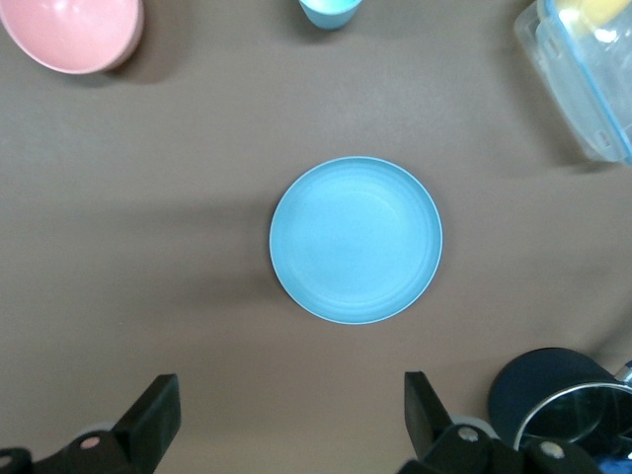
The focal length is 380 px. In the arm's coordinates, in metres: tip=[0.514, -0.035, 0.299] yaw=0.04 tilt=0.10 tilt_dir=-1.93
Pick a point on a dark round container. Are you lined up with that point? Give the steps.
Dark round container: at (553, 395)
Spot straight below the gripper: (316, 236)
Error right in the image ≈ 0.255 m
Error up in the image ≈ -0.161 m
Image right, in the arm's axes = (cos(yaw), sin(yaw)) = (cos(0.04), sin(0.04)) = (0.999, 0.040)
Image up, in the arm's axes = (-sin(yaw), cos(yaw)) = (-0.040, 0.999)
Move = error right × image right + error up × image up = 0.255 × (0.999, 0.040) + (-0.161) × (-0.040, 0.999) = (0.261, -0.151) m
New position = tip + move = (0.514, -0.035) + (0.261, -0.151) = (0.775, -0.186) m
Distance to move = √(0.261² + (-0.151)²) = 0.302 m
Lined up (within 0.02 m)? 0.302 ≥ 0.02, so no
